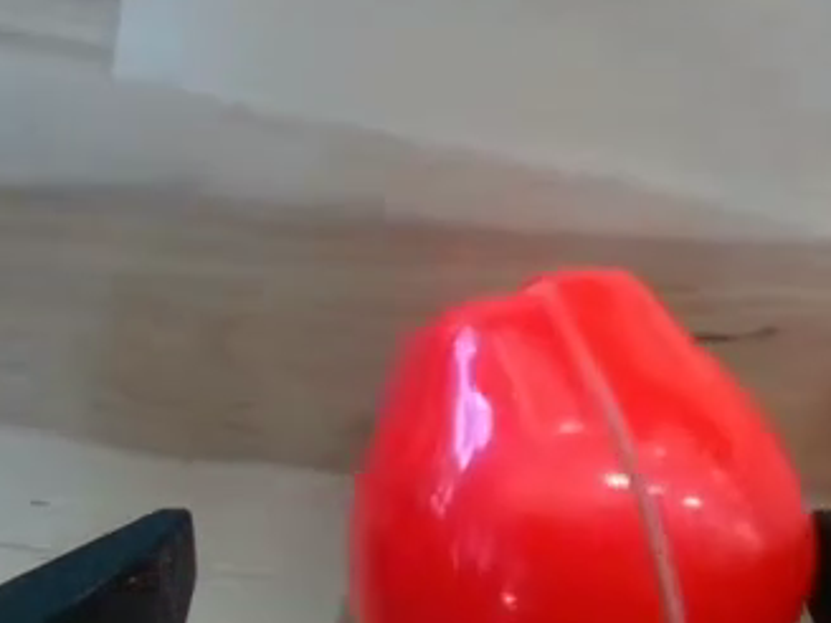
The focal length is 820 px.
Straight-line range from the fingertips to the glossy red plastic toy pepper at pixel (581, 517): 24 mm.
